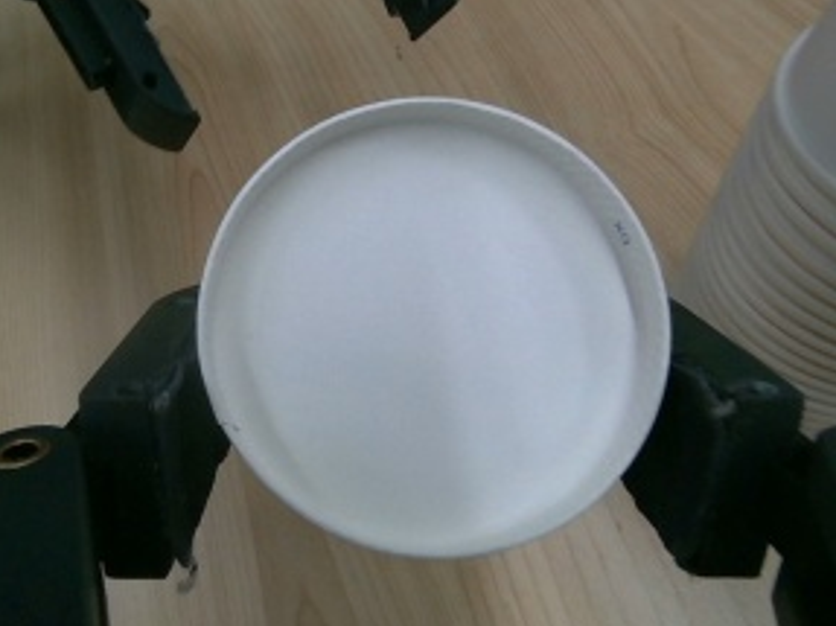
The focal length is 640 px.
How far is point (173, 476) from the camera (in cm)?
7.2
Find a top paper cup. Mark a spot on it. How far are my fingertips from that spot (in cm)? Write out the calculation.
Where the fingertips would meet: pixel (406, 330), depth: about 11.2 cm
Top paper cup: pixel (438, 330), depth: about 7.9 cm
Ahead = object depth - fingertip depth = 7.9 - 11.2 = -3.3 cm
Right of the fingertips: about 0.1 cm
Down from the fingertips: about -0.2 cm
Total distance = sqrt(ahead^2 + right^2 + down^2) = sqrt((-3.3)^2 + 0.1^2 + (-0.2)^2) = 3.3 cm
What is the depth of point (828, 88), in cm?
11.3
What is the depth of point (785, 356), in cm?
15.1
